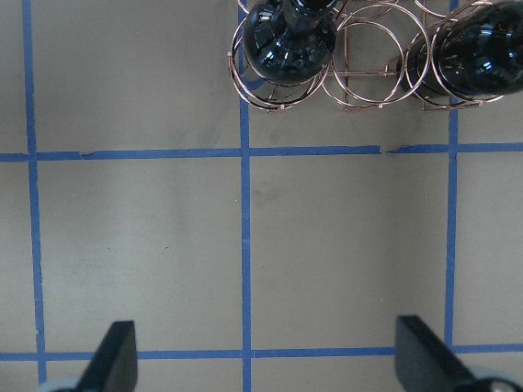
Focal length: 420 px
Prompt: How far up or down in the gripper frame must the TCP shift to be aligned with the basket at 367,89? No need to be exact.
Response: Go 12 centimeters up.

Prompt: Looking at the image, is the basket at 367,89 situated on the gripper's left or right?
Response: Right.

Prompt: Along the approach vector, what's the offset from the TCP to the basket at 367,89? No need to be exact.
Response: 33 centimeters more.

